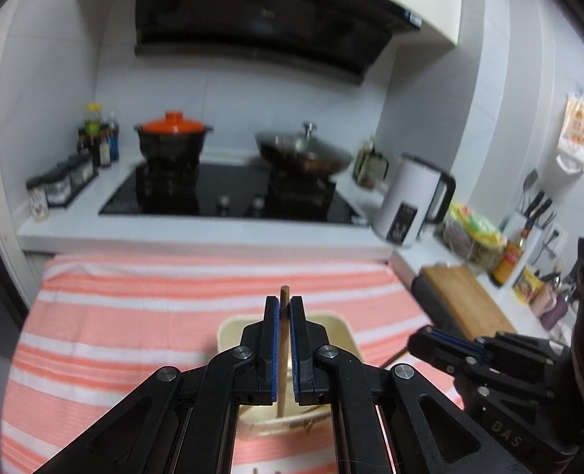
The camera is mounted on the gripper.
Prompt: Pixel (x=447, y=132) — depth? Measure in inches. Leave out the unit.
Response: 25.8

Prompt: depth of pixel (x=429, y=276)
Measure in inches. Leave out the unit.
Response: 20.4

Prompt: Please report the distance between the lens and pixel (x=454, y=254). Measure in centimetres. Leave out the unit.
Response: 69.2

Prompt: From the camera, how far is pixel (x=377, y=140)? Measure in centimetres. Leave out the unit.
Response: 103.3

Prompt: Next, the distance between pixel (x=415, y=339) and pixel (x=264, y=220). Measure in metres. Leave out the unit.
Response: 0.500

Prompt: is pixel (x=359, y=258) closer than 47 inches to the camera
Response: Yes.

